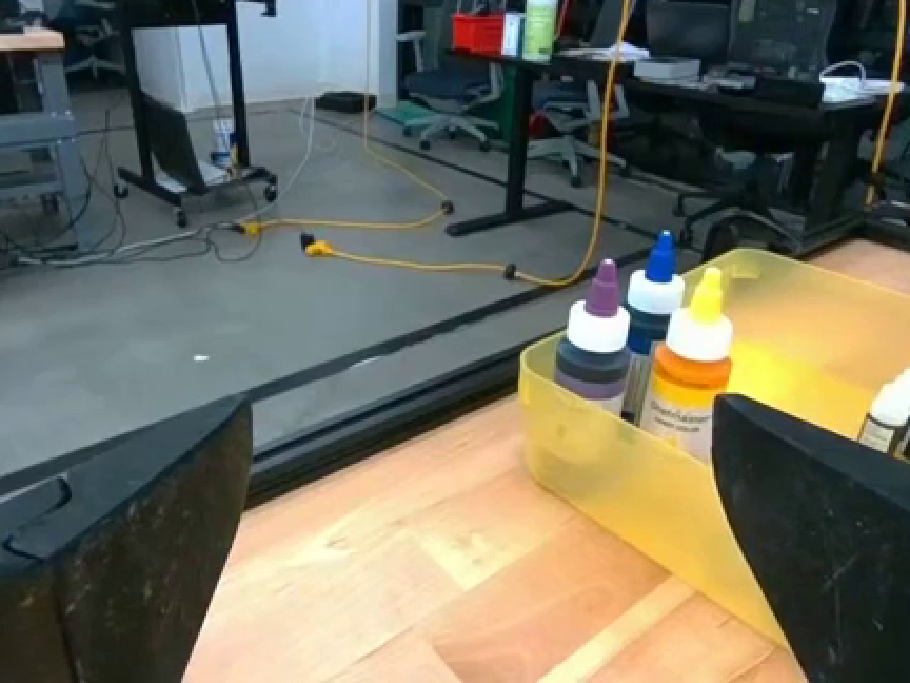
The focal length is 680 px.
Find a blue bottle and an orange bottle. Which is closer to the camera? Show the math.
Blue bottle: pixel (654, 285), depth ≈ 34.5 cm
Orange bottle: pixel (691, 369), depth ≈ 30.1 cm
Compare the depths: 30.1 < 34.5
Closer: orange bottle
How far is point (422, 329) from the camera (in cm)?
212.8
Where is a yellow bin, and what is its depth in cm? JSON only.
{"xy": [831, 332], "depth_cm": 45.3}
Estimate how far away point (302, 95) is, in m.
4.457
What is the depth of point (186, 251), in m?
2.692
